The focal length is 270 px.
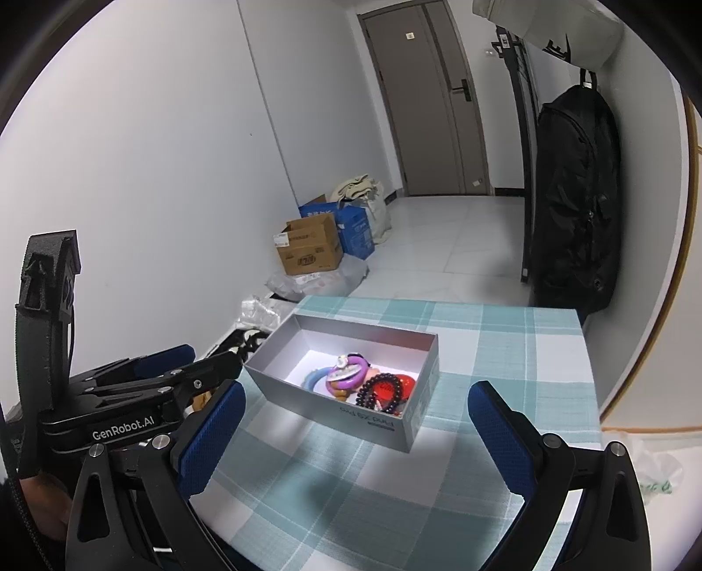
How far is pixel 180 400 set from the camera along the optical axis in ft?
0.326

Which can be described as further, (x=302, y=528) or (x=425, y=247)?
(x=425, y=247)

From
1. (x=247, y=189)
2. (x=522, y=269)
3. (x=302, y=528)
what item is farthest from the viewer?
(x=247, y=189)

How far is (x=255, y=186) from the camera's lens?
3.801ft

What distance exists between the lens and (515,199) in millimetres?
1924

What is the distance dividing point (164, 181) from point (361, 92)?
1846mm

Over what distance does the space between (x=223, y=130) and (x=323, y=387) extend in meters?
1.168

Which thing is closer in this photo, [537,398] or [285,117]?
[537,398]

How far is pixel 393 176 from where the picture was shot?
96.62 inches

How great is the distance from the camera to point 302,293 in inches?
45.97

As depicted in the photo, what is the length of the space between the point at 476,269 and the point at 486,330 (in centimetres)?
98.3

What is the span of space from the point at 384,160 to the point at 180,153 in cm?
190.1

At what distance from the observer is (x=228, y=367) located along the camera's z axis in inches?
5.88

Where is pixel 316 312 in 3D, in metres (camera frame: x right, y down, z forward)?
(-0.056, 0.043, 0.434)

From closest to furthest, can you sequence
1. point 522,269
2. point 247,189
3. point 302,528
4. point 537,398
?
point 302,528 < point 537,398 < point 522,269 < point 247,189

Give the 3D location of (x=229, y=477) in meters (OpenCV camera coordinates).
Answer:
(-0.127, 0.194, 0.206)

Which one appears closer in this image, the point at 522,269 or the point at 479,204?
the point at 522,269

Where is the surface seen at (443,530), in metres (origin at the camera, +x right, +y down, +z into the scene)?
(0.068, 0.180, 0.130)

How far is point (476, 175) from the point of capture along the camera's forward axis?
6.854 ft

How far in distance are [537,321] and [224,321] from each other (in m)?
1.121

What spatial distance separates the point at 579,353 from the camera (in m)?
0.218

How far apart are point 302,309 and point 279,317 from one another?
0.683 metres

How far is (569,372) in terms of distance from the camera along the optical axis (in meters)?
0.206
